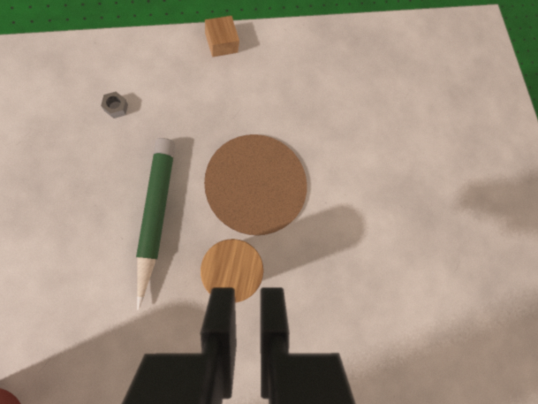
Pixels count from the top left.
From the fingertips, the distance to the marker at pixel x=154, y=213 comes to 187 millimetres.
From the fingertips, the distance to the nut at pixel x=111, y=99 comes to 268 millimetres.
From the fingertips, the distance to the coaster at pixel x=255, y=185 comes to 205 millimetres.
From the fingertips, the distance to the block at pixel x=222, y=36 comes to 289 millimetres.
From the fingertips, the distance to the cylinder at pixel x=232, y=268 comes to 97 millimetres.
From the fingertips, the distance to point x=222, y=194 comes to 198 millimetres.
